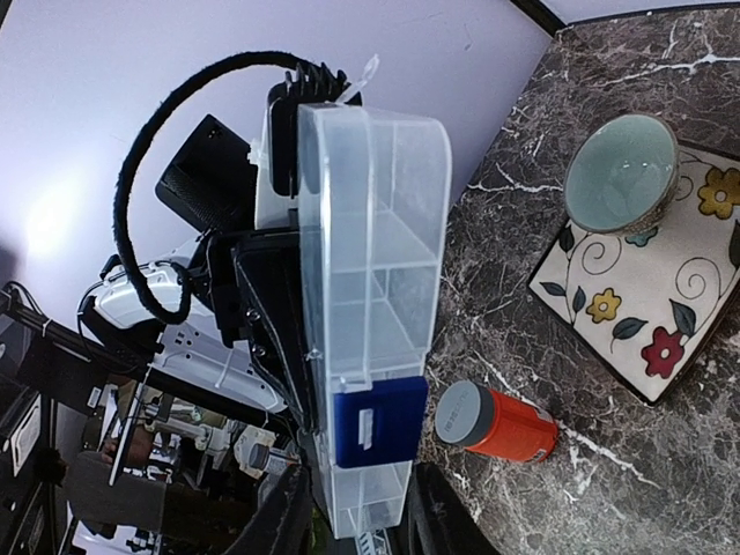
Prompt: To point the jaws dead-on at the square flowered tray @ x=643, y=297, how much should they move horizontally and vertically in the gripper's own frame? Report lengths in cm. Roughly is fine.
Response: Right by 24 cm; down by 4 cm.

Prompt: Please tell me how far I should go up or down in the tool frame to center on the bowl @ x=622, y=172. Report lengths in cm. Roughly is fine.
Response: Up by 5 cm.

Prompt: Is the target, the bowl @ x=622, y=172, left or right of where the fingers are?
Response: Right.

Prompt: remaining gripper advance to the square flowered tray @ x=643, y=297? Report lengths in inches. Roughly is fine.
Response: 7 in.

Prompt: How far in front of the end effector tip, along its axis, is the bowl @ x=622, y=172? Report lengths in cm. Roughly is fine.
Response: 25 cm.

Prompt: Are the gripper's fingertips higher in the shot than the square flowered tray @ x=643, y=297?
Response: No.

